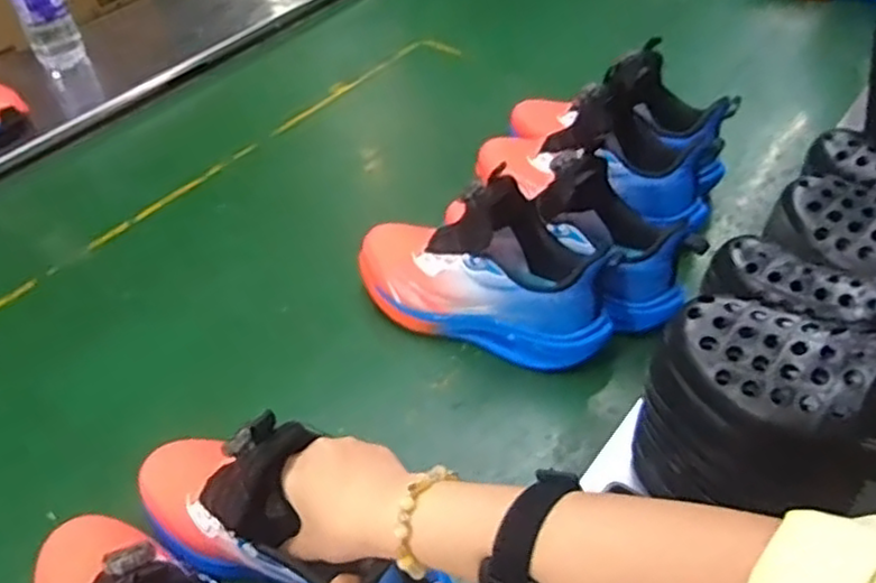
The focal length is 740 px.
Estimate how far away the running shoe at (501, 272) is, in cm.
67.3
